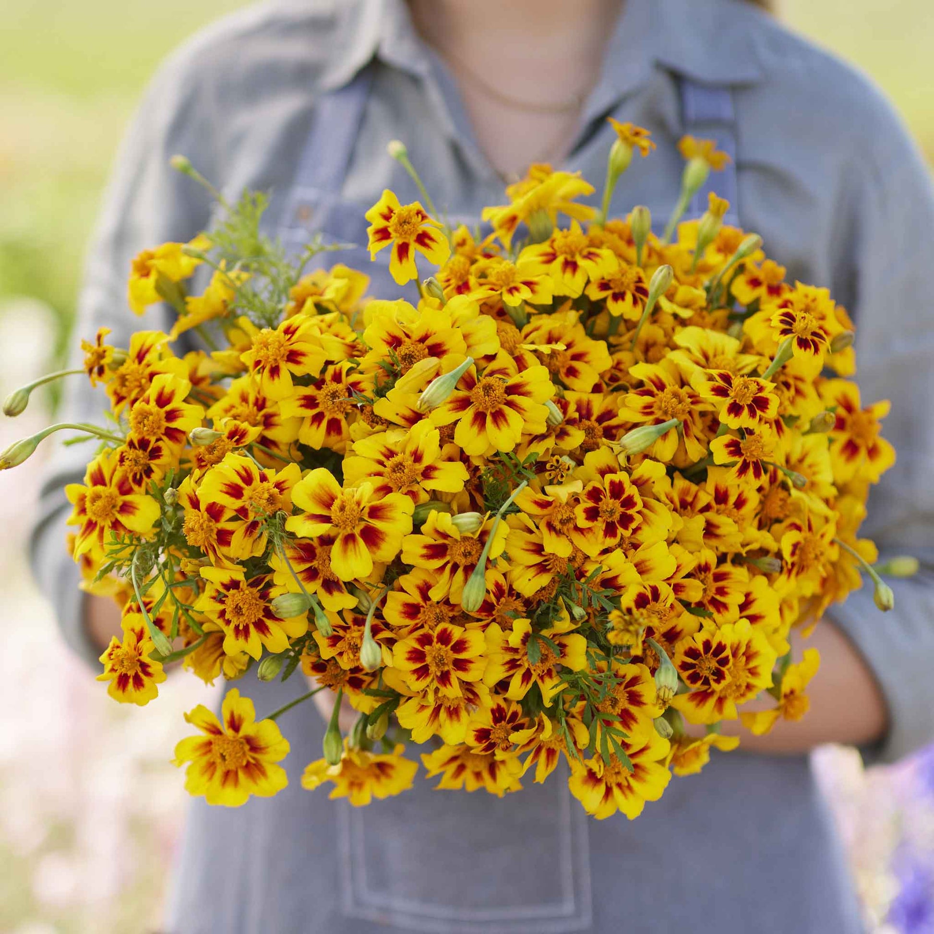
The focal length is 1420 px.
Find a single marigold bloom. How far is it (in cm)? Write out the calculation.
Location: (404, 463)
Opposite edges: (345, 458), (466, 470)
Size in pixels = √((466 − 345)² + (470 − 458)²) = 122 px
Real size ≈ 5.0 cm
Depth = focal length × real size / size in pixels = 1420 × 5.0 / 122 = 58.2 cm
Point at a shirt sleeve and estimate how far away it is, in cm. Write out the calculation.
Location: (104, 293)
Opposite edges: (67, 638), (184, 50)
Size in pixels = √((184 − 67)² + (638 − 50)²) = 600 px
Real size ≈ 41.3 cm
Depth = focal length × real size / size in pixels = 1420 × 41.3 / 600 = 97.7 cm
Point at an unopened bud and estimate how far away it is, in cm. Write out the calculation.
Location: (644, 437)
Opposite edges: (619, 449), (679, 420)
Size in pixels = √((679 − 619)² + (449 − 420)²) = 67 px
Real size ≈ 2.7 cm
Depth = focal length × real size / size in pixels = 1420 × 2.7 / 67 = 57.2 cm
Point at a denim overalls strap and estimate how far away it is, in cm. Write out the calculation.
Location: (718, 128)
Opposite edges: (703, 85), (727, 223)
Size in pixels = √((727 − 703)² + (223 − 85)²) = 140 px
Real size ≈ 9.1 cm
Depth = focal length × real size / size in pixels = 1420 × 9.1 / 140 = 92.3 cm
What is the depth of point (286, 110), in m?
0.97
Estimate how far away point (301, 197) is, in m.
0.94
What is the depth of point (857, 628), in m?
0.88
